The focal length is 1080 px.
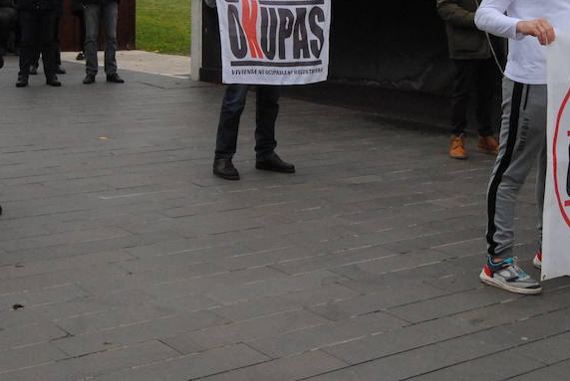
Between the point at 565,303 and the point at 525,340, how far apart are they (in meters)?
0.70

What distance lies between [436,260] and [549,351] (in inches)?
61.4

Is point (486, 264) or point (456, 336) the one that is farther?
point (486, 264)

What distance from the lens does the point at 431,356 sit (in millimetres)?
4951

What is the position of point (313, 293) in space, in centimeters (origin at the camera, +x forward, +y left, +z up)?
(583, -15, -55)

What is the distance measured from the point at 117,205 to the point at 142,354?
9.98 ft

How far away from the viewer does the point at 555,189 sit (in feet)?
18.2

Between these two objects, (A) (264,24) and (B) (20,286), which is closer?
(B) (20,286)

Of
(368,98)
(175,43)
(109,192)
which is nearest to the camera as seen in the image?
(109,192)

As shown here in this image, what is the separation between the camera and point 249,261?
644cm

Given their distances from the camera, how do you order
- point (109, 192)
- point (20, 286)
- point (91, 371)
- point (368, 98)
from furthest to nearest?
1. point (368, 98)
2. point (109, 192)
3. point (20, 286)
4. point (91, 371)

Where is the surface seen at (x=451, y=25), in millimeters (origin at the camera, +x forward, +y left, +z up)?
(10183, -1602, 1584)

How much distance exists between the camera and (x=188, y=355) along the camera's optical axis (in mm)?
4921

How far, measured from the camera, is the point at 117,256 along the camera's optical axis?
6532 mm

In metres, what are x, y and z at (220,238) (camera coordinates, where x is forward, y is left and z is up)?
(6.96, 0.41, -0.30)

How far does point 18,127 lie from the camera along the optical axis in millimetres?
11380

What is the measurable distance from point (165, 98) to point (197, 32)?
7.23ft

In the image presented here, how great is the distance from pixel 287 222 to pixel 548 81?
7.97ft

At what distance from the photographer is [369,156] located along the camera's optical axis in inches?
394

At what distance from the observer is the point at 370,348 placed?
5037mm

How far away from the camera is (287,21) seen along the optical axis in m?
9.56

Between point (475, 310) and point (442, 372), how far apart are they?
0.92m

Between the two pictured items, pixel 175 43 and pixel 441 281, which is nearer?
pixel 441 281
